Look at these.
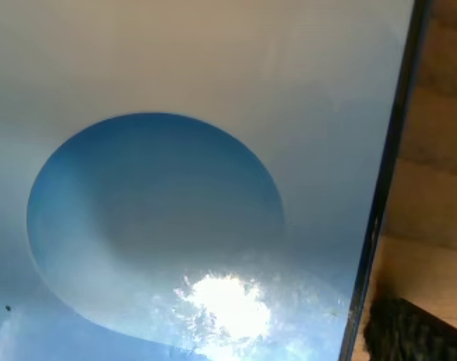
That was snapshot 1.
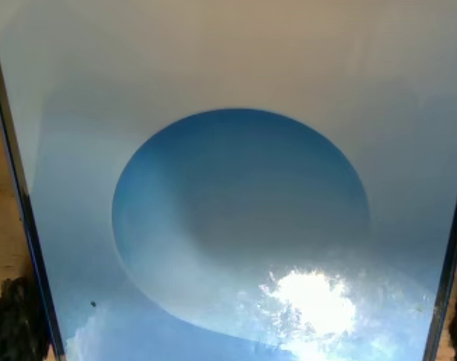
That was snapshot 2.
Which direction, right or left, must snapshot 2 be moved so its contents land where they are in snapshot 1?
left
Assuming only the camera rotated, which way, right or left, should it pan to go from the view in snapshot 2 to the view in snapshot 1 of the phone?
right
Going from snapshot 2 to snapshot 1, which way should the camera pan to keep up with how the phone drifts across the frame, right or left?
left
